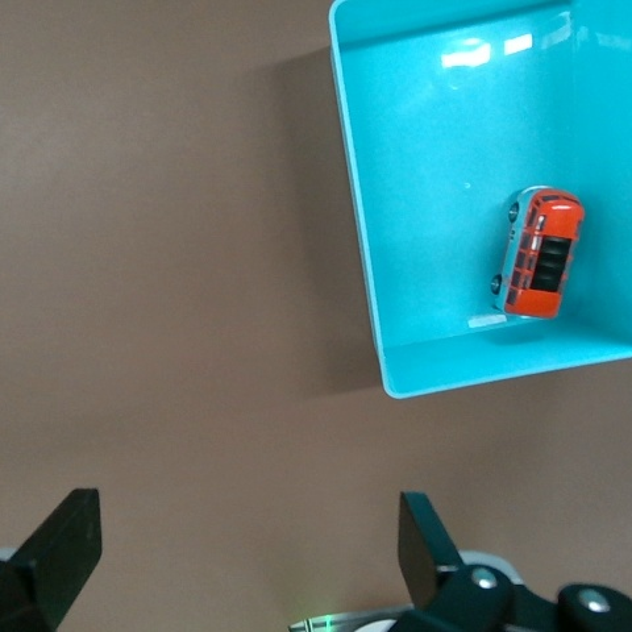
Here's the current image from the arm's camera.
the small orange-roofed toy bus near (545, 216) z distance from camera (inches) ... 17.9
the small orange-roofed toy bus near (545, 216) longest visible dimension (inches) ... 4.7
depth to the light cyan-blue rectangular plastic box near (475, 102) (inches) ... 18.7
